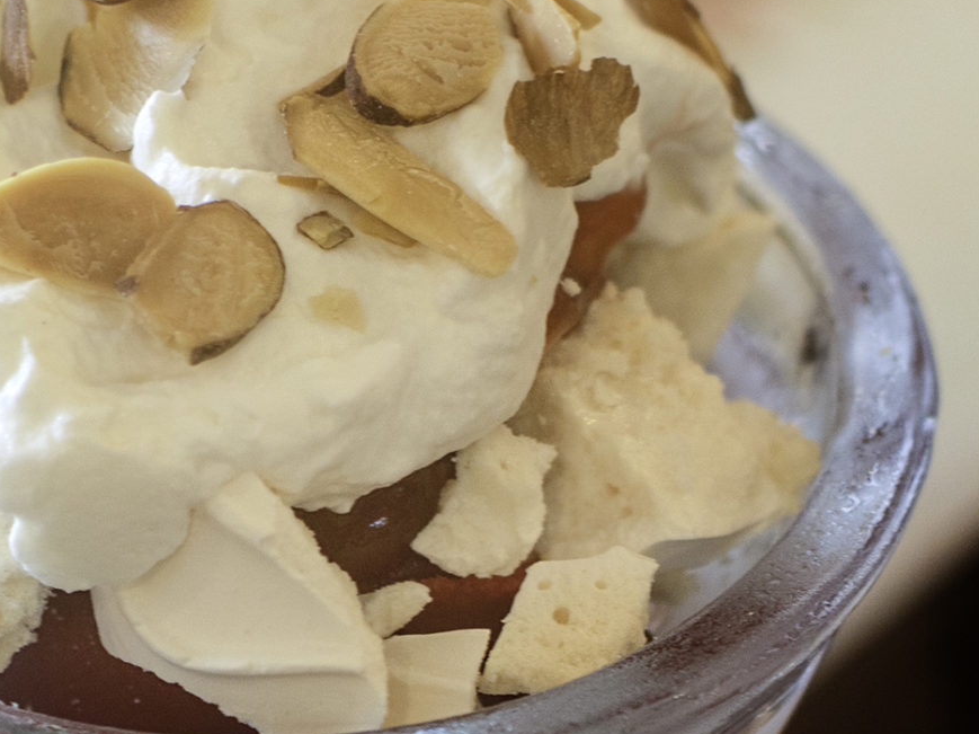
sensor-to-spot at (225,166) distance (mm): 257
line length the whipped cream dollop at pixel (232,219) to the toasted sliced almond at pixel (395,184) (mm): 12
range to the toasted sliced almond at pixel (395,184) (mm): 251
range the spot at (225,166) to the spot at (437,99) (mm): 16
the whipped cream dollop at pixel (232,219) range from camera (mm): 250
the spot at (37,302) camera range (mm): 247
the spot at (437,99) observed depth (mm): 254
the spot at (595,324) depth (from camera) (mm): 267
